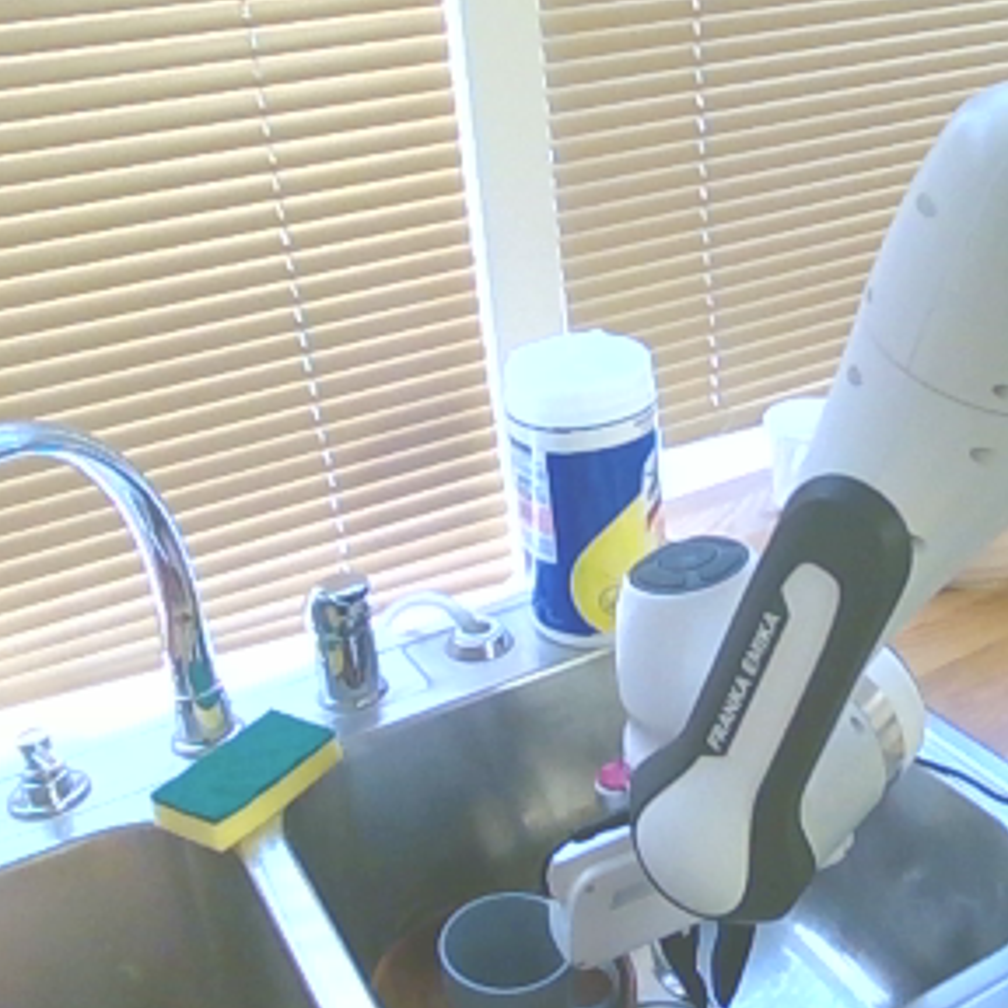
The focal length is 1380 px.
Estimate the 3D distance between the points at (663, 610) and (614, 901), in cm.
20.1
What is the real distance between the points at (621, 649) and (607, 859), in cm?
13.5
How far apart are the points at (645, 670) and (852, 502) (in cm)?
22.6
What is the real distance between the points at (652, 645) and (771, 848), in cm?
14.4
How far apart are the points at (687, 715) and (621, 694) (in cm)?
4.5
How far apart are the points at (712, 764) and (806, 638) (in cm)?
8.8
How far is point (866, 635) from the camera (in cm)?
57.9
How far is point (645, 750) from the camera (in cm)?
78.3
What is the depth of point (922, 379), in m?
0.56
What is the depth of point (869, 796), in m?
0.70
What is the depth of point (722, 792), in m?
0.64
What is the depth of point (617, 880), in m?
0.81
